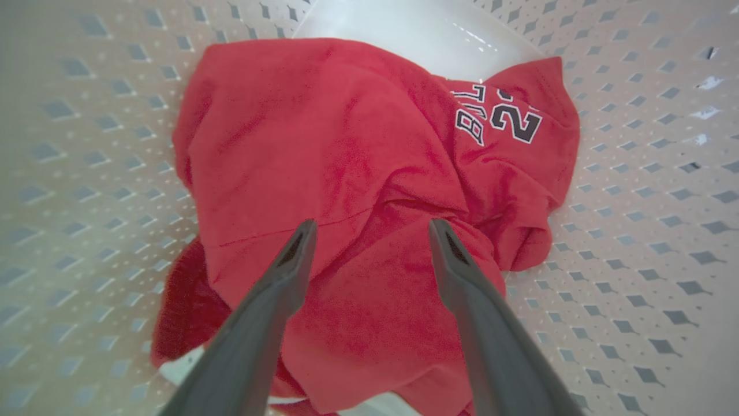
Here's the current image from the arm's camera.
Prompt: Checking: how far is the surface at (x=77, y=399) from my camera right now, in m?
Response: Approximately 0.107 m.

